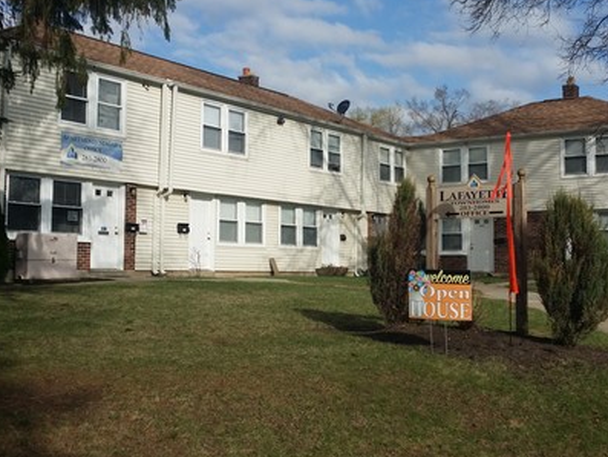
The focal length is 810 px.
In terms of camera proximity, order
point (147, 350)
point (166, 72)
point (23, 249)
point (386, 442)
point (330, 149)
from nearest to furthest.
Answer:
point (386, 442) < point (147, 350) < point (23, 249) < point (166, 72) < point (330, 149)

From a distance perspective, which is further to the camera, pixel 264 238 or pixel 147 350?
pixel 264 238

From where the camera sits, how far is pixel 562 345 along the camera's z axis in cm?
956

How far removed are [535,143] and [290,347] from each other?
20261 millimetres

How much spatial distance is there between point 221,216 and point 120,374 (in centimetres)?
1450

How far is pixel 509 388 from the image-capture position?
26.0 ft

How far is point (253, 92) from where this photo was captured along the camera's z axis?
84.0 feet

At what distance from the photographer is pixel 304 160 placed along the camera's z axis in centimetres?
2505

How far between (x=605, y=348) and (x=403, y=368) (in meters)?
2.91

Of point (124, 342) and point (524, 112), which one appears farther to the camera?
point (524, 112)

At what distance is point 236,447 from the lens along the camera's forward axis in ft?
21.0

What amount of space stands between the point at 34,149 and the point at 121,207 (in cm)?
269

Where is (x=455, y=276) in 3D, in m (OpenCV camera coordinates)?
(1.78, 0.57, 9.52)

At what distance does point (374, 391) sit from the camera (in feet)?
25.2

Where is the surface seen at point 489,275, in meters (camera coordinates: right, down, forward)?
(6.12, 1.54, 26.70)

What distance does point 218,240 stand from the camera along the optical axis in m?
22.1

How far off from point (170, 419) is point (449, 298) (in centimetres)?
395

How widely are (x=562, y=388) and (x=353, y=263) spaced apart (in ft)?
62.5

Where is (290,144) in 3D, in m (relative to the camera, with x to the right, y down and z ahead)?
(-0.41, -2.53, 24.60)

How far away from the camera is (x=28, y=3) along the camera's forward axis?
1040cm

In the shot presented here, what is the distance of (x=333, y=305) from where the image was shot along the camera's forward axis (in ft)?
43.6

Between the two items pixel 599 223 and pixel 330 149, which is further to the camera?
pixel 330 149

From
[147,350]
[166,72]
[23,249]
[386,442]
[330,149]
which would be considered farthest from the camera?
[330,149]
